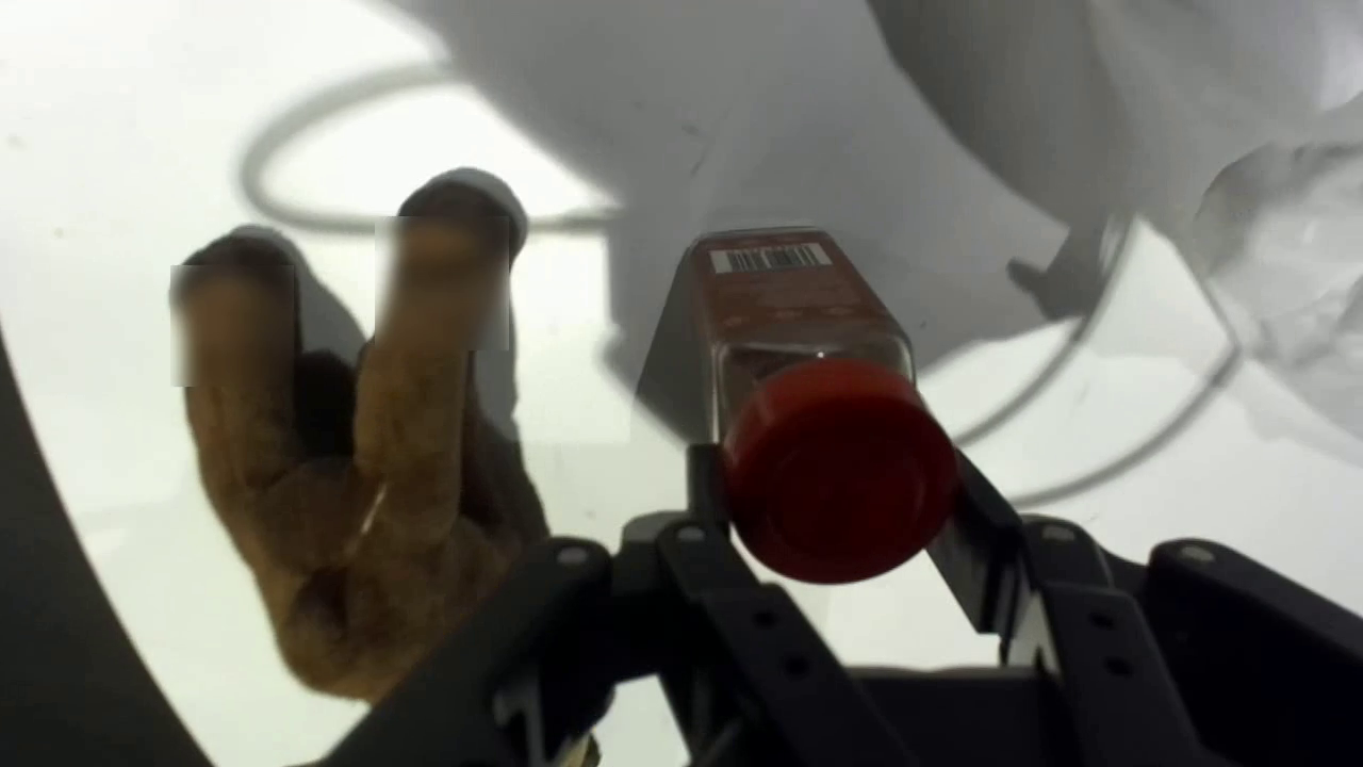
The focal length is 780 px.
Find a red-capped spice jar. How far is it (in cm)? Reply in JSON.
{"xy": [839, 454], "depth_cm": 14.1}
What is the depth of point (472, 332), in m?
0.202
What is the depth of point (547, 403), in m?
0.252
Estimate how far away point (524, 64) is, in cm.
21.5
